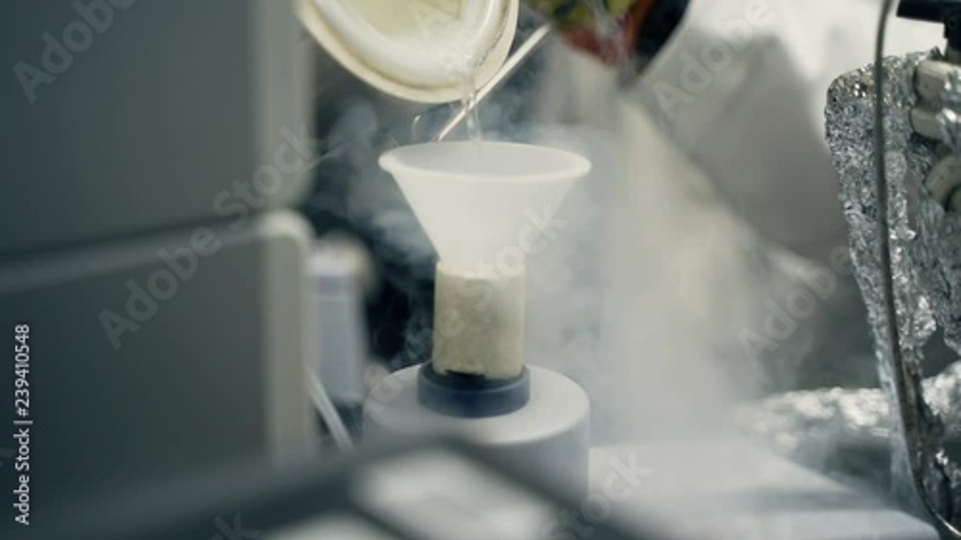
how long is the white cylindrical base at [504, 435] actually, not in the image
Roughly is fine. Looks like 11 cm.
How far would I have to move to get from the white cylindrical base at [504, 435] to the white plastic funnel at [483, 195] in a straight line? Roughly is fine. Estimated: 11 cm.
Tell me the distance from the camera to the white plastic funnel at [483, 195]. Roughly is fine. It's 81 cm away.
